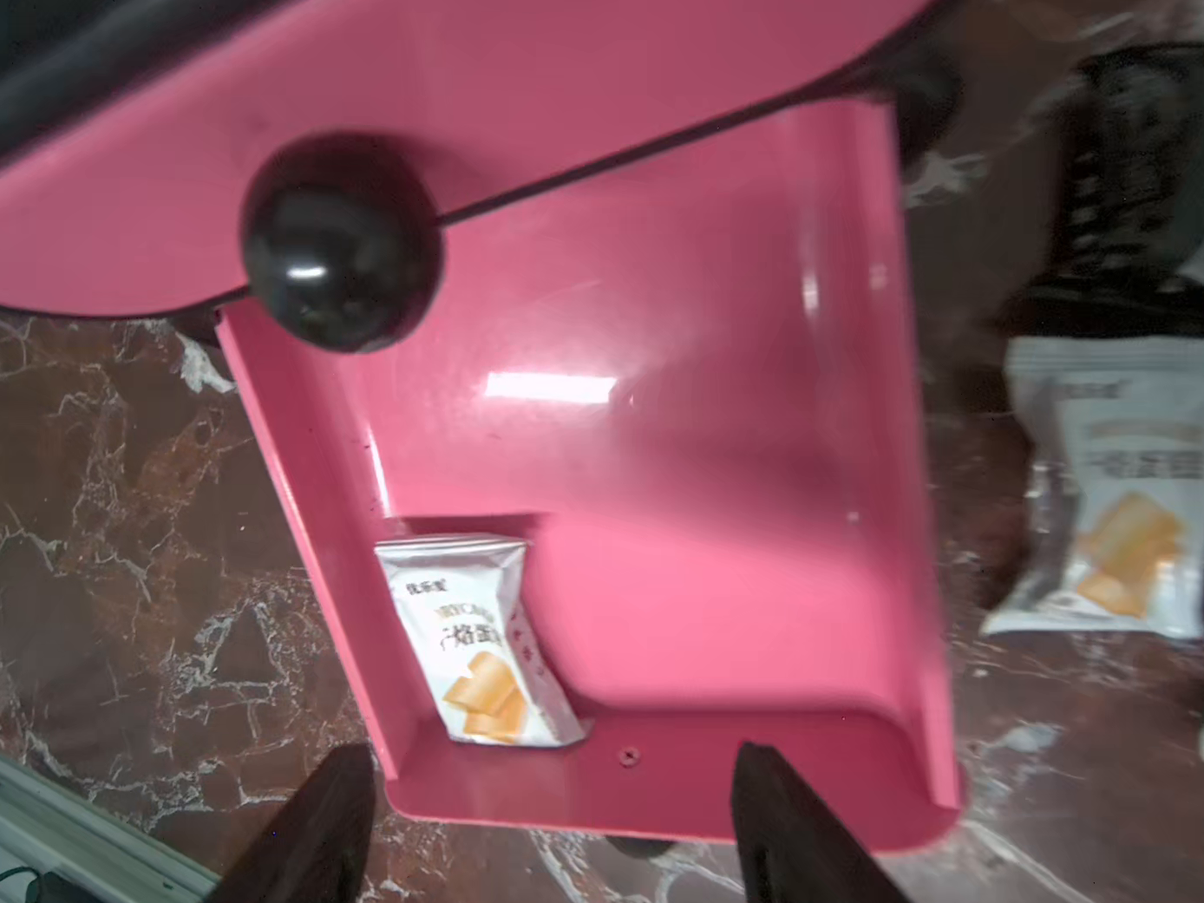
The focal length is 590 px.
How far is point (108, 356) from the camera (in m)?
0.347
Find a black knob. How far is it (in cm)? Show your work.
Location: (340, 238)
Endpoints: (242, 252), (442, 239)
Size in pixels = √((442 - 242)² + (252 - 239)²) = 200 px
Actual size ≈ 2.8 cm
Depth = focal length · actual size / size in pixels = 590 · 2.8 / 200 = 8.3 cm
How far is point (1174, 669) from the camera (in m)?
0.172
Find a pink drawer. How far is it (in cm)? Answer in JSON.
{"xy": [678, 468], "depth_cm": 17.2}
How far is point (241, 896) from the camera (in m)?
0.065
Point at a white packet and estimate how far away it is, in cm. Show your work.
Location: (483, 642)
Endpoints: (447, 537), (514, 745)
Size in pixels = √((514 - 447)² + (745 - 537)²) = 219 px
Actual size ≈ 7.1 cm
Depth = focal length · actual size / size in pixels = 590 · 7.1 / 219 = 19.1 cm
